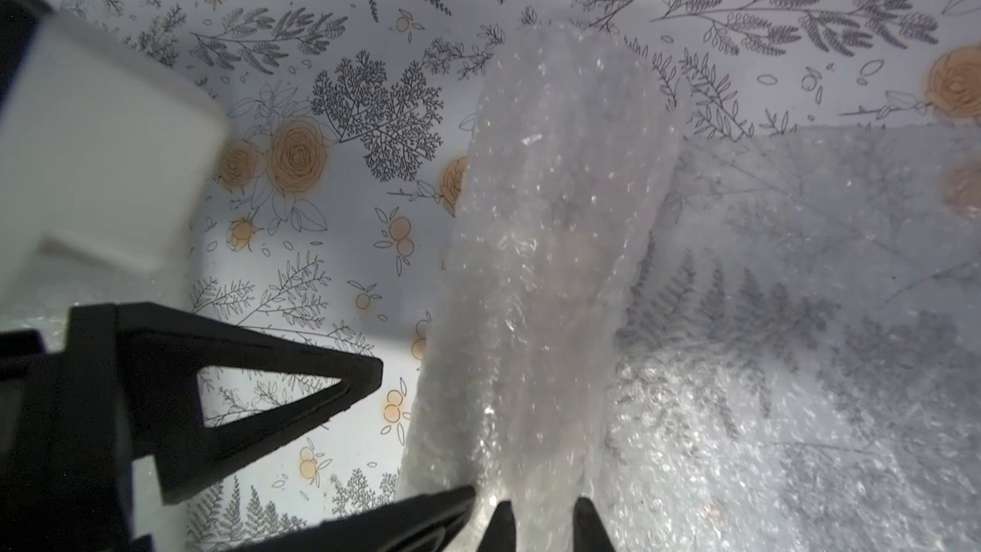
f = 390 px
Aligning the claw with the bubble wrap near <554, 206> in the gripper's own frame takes 0.4 cm right and 5.7 cm up.
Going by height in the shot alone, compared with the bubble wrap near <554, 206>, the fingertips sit lower.
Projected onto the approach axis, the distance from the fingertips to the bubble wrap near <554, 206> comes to 6.7 cm.
